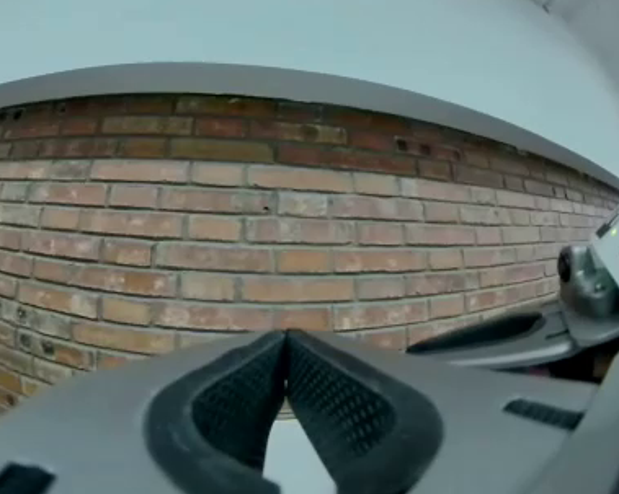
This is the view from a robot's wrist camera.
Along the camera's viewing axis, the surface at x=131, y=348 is 400 mm out.
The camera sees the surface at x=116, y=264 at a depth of 405 mm.
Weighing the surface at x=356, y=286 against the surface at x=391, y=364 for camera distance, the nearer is the surface at x=391, y=364.
